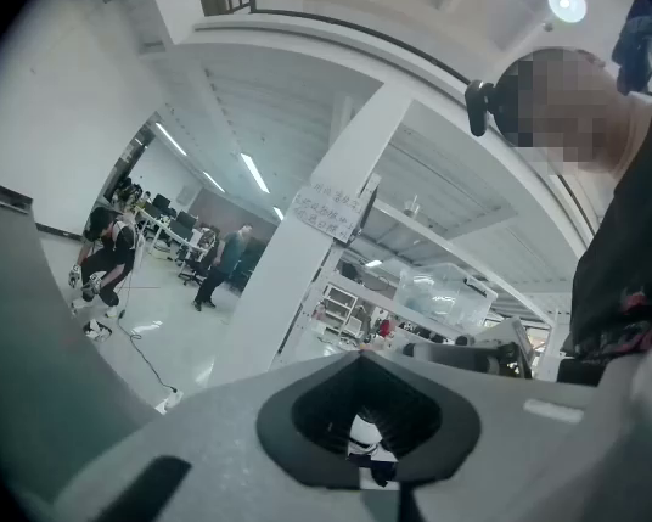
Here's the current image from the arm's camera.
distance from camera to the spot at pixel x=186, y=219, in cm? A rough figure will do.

380 cm

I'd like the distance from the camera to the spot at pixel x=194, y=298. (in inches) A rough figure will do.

122 in

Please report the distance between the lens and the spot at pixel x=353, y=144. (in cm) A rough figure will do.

81 cm

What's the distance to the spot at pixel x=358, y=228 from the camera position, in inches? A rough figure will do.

32 in

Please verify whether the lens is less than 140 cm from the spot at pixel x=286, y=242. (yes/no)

Yes

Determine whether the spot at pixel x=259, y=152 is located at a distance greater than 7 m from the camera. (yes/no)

No

